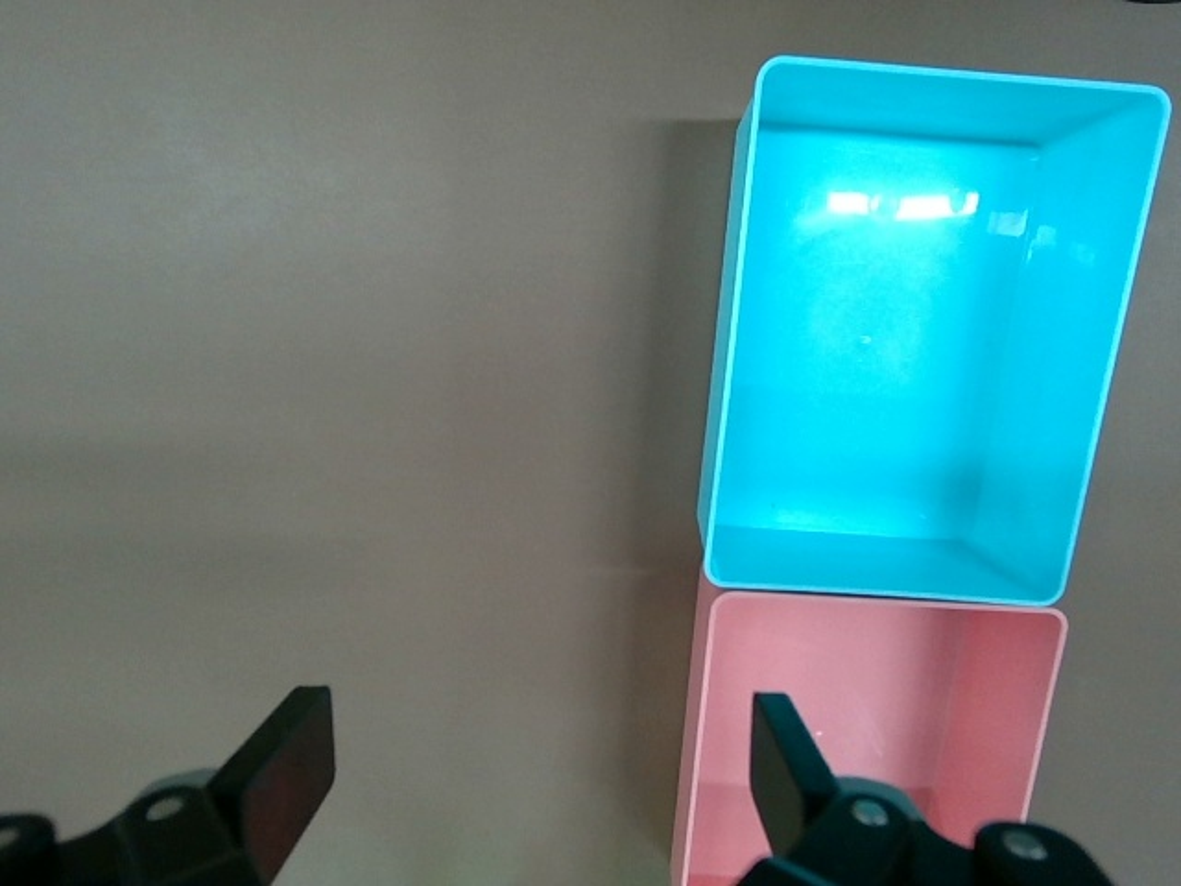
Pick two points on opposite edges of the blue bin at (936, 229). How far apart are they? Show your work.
Real size ≈ 32.4 cm
Edge pixels: (904, 595), (958, 70)
Size in pixels = sqrt((958 - 904)^2 + (595 - 70)^2) = 528 px
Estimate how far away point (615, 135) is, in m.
0.501
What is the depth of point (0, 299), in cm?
52.2
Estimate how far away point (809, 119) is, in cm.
47.9
